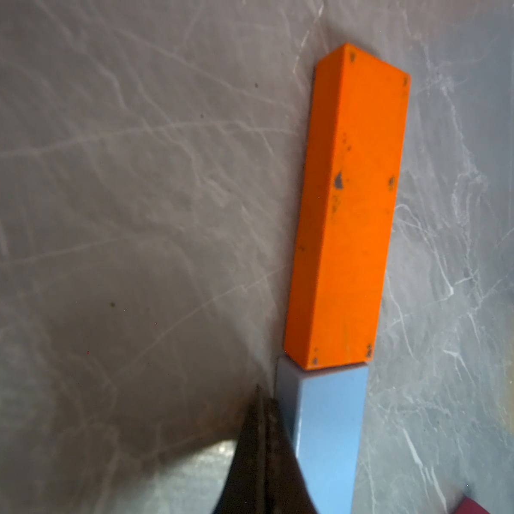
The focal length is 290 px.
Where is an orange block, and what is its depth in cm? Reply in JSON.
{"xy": [362, 90], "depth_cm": 8.2}
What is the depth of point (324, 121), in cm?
8.4
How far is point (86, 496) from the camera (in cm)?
7.6
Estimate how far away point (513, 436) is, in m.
0.20
